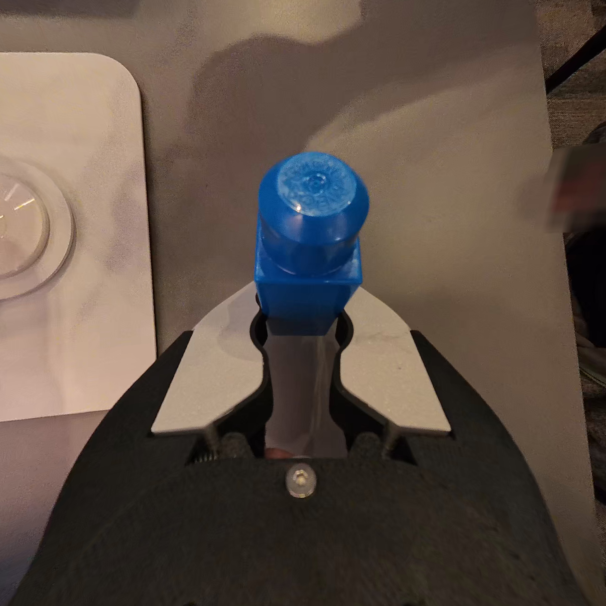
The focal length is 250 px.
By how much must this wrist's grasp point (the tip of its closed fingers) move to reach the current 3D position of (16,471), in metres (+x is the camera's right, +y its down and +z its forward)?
(-0.171, 0.111, 0.009)

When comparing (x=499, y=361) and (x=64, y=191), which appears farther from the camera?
(x=499, y=361)

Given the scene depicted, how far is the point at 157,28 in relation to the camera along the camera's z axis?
17.2cm

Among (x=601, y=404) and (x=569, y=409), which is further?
(x=601, y=404)

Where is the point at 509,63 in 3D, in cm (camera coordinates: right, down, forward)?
(15.7, -18.2, 19.3)

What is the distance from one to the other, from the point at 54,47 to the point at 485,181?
30.7cm

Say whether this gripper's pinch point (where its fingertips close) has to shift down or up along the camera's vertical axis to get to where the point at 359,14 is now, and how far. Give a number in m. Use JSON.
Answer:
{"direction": "up", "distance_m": 0.200}

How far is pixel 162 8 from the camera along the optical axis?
6.83 inches

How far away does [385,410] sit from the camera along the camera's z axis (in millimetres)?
65

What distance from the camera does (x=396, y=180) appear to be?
0.594 ft

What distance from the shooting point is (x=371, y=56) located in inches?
7.26

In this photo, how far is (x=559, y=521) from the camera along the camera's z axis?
17.7cm

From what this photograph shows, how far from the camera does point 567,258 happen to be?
0.24 meters

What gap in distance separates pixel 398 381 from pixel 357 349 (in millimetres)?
16

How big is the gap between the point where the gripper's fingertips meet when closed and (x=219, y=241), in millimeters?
68

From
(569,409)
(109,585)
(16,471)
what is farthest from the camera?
(569,409)

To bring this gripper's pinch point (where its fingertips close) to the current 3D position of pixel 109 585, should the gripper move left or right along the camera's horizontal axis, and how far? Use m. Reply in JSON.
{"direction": "left", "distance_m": 0.028}

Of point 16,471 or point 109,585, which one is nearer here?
point 109,585

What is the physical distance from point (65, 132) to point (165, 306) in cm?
12.6

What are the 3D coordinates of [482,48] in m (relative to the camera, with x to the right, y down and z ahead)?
(0.135, -0.192, 0.192)

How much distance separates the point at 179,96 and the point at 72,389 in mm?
200

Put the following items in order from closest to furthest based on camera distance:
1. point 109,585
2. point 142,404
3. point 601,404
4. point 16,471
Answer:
point 109,585 < point 142,404 < point 16,471 < point 601,404

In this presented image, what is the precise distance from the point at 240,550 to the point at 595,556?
28.9 centimetres

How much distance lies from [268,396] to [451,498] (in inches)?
1.83

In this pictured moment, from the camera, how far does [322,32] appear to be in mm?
182

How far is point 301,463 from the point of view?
5.1 cm

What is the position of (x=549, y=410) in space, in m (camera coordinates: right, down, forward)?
(0.175, 0.076, 0.181)
